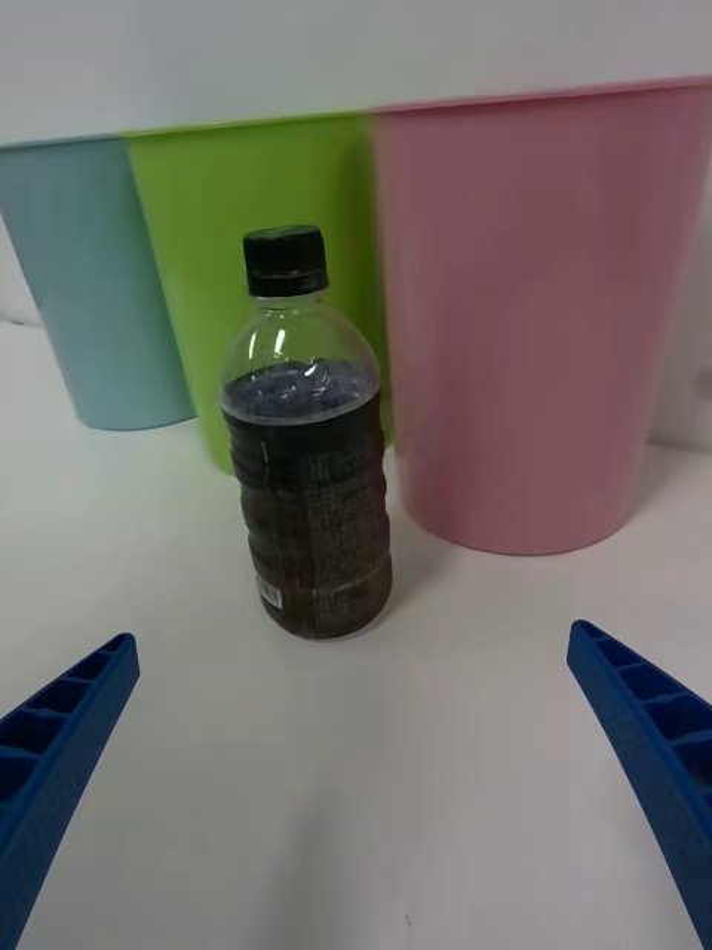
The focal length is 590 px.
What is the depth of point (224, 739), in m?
0.24
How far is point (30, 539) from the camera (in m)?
0.38
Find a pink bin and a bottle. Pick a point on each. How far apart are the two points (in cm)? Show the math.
Pink bin: pixel (536, 299), depth: about 25.1 cm
Bottle: pixel (310, 446), depth: about 22.8 cm
Gap across the image: about 11.5 cm
Depth gap = 25.1 - 22.8 = 2.3 cm
Distance = sqrt(gap across the image^2 + depth gap^2) = sqrt(11.5^2 + 2.3^2) = 11.7 cm
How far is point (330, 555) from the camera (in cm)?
25.7
